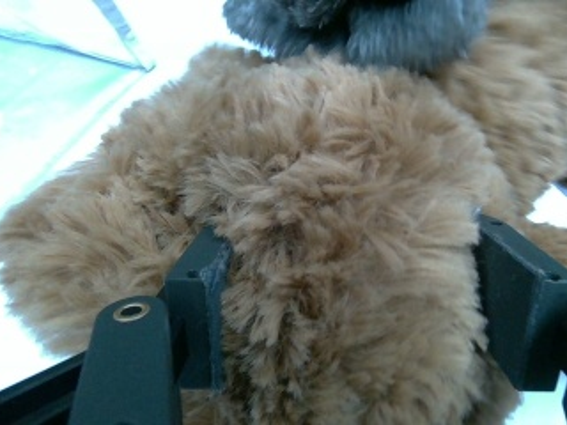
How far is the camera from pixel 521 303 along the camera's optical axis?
2.68 inches

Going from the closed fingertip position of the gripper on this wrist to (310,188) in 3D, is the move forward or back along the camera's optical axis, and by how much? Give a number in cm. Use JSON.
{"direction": "back", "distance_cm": 2.8}

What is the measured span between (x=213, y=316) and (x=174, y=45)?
0.908 feet

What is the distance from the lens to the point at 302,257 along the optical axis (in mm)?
82

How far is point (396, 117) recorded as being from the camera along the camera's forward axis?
90 millimetres

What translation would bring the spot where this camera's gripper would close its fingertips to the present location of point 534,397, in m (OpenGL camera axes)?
(0.084, -0.070, -0.038)

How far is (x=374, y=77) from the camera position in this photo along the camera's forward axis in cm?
9.5

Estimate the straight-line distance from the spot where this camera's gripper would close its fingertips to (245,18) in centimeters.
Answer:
7.8

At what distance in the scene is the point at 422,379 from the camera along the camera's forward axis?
0.077 meters

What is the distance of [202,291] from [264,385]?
0.026m

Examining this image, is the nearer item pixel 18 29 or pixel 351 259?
pixel 351 259

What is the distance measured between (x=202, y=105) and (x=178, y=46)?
0.726ft

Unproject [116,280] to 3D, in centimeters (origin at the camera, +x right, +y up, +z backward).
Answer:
(-3.8, -1.6, -9.2)

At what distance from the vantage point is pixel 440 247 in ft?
0.261

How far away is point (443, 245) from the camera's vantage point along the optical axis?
0.261 ft

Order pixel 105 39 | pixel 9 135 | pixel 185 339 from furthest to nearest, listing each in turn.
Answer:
pixel 105 39 → pixel 9 135 → pixel 185 339

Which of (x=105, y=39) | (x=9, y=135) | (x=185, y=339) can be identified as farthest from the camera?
(x=105, y=39)

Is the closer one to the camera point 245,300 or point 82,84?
point 245,300

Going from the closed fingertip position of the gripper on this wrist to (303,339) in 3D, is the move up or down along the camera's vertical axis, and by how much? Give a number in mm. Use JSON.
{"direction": "down", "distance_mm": 19}

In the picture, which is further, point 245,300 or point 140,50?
point 140,50

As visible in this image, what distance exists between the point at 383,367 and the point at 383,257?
0.074ft

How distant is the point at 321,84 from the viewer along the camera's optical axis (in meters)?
0.095

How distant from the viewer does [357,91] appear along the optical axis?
0.307ft

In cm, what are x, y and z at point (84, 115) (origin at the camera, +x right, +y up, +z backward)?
(-12.9, 6.3, -26.2)

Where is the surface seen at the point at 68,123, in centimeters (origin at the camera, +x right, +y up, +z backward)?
(-13.7, 5.7, -25.9)

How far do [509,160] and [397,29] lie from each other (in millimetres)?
51

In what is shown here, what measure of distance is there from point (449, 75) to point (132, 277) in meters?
0.098
